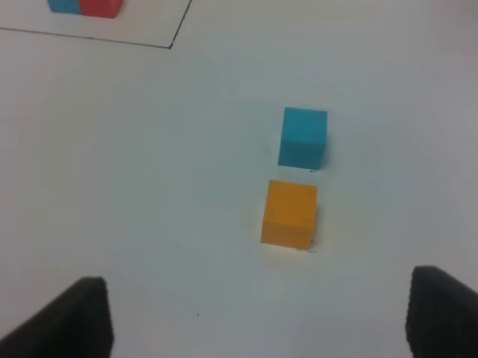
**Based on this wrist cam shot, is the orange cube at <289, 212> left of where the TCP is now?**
no

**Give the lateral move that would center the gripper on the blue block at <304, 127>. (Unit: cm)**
Estimate: 6.2 cm right.

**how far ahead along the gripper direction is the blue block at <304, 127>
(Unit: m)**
0.285 m forward.

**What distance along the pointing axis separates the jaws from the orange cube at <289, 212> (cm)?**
21.3 cm ahead.

